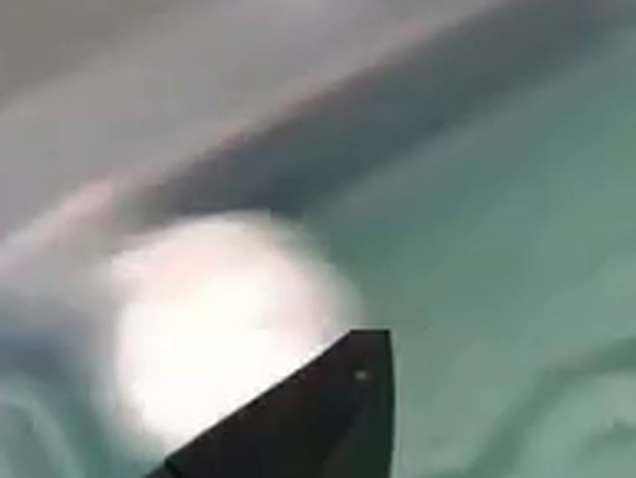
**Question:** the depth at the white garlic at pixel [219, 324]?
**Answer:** The white garlic at pixel [219, 324] sits about 21.6 cm away.

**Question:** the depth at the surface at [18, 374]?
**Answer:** The surface at [18, 374] sits about 26.9 cm away.

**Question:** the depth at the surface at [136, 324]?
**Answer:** The surface at [136, 324] sits about 22.7 cm away.

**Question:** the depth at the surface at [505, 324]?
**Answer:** The surface at [505, 324] sits about 25.3 cm away.

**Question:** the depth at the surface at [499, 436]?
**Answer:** The surface at [499, 436] sits about 24.2 cm away.

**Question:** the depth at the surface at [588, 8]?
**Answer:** The surface at [588, 8] sits about 26.3 cm away.

